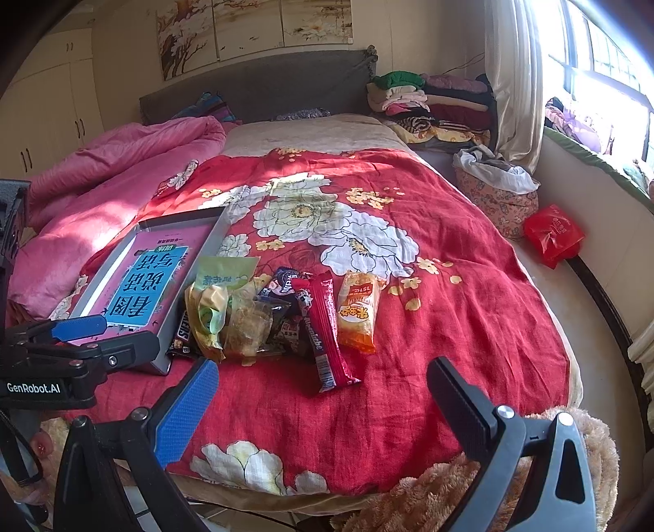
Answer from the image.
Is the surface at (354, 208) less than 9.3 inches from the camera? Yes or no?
no
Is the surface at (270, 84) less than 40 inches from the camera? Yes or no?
no
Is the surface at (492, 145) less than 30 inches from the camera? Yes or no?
no
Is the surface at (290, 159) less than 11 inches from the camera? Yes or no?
no
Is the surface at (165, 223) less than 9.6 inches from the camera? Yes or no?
no
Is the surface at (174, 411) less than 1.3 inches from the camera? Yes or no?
no
